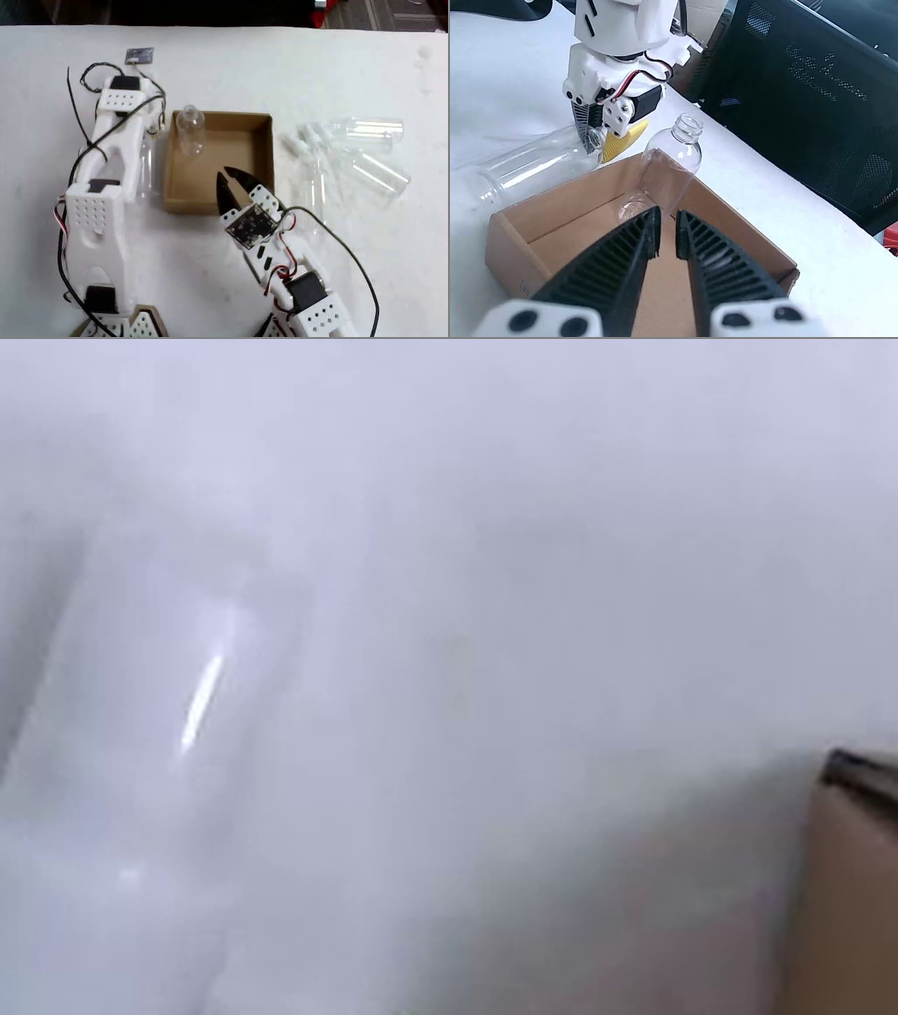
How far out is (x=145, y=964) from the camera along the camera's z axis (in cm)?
13.2

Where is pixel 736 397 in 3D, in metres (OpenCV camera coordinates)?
(0.024, -0.024, 0.141)

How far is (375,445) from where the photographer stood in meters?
0.138

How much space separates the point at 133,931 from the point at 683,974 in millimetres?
55

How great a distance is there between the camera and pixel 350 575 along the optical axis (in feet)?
0.461

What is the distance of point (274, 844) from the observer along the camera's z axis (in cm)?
14.6

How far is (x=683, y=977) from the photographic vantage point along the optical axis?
15.5 centimetres

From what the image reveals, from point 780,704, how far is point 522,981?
3.6cm

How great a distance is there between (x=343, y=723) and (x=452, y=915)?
0.022m

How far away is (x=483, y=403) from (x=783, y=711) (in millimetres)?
40

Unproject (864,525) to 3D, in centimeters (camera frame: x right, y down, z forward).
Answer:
(3.7, -1.3, 14.5)

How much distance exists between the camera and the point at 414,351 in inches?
5.39

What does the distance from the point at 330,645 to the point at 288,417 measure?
0.066 feet

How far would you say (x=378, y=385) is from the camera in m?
0.137

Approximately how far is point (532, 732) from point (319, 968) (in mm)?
31

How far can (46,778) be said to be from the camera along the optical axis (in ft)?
0.430

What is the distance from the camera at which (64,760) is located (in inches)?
5.15

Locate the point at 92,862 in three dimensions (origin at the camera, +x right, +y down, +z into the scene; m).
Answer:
(-0.030, 0.015, 0.130)
